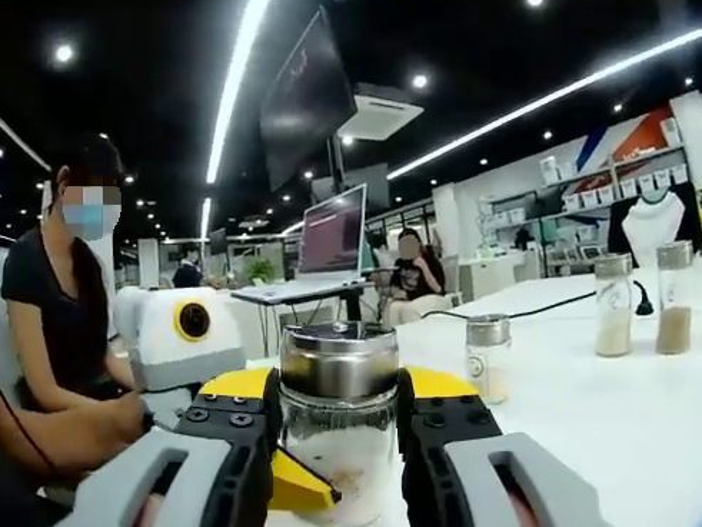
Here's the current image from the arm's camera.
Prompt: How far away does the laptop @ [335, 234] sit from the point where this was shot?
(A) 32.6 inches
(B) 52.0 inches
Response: (A) 32.6 inches

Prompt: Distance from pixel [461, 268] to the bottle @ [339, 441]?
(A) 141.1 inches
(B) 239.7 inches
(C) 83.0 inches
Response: (A) 141.1 inches

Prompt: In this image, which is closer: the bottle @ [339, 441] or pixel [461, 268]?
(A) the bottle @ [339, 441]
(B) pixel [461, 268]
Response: (A) the bottle @ [339, 441]

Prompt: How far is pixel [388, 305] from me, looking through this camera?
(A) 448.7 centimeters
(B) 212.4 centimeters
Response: (B) 212.4 centimeters

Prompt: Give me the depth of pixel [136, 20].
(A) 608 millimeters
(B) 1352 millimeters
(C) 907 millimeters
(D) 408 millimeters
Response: (B) 1352 millimeters

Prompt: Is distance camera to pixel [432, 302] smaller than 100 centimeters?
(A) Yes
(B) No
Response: (B) No

